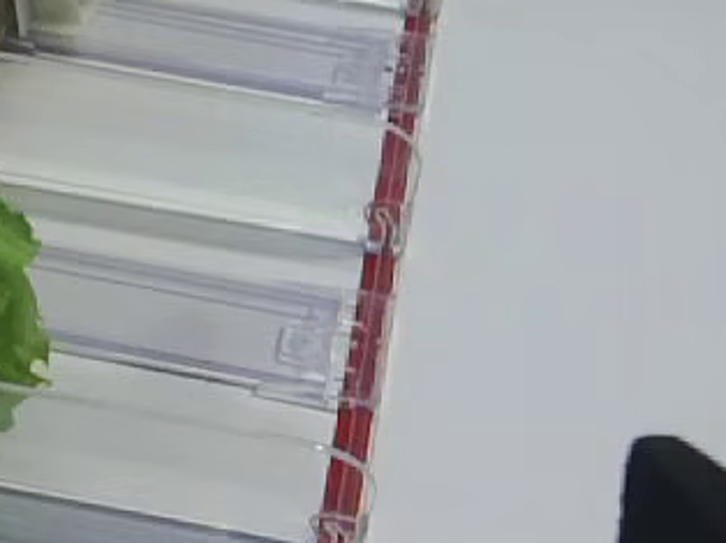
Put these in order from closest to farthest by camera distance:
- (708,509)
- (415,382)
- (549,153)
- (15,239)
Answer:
(708,509) → (15,239) → (415,382) → (549,153)

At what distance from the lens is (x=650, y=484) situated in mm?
113

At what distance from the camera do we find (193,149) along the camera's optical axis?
379 mm

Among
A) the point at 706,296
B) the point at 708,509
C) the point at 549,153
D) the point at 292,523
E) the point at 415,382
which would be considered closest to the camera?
the point at 708,509

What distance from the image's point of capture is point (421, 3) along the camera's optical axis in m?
0.44

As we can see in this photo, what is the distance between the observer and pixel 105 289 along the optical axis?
0.34 meters

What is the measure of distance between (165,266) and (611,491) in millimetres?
148

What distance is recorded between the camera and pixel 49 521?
298 mm

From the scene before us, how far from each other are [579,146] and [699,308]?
73 mm

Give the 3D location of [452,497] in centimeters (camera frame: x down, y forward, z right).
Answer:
(6.3, 31.6, 2.5)

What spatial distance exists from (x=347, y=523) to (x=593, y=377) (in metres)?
0.09

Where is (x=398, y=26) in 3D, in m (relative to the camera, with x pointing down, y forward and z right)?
(-0.093, 0.427, 0.013)

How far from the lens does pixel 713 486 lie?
4.20 inches

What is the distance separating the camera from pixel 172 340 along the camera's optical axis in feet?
1.10

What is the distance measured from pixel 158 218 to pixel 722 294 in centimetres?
18.3

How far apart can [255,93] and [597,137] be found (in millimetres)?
123

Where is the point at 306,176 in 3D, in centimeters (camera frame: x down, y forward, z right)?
(-3.2, 37.8, -1.9)

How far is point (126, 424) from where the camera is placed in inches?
12.47

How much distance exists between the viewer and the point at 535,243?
373 mm

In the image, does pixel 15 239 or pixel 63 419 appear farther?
pixel 63 419

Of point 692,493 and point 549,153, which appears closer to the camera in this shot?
point 692,493

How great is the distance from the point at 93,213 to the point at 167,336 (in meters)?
0.05

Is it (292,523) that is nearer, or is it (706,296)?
(292,523)
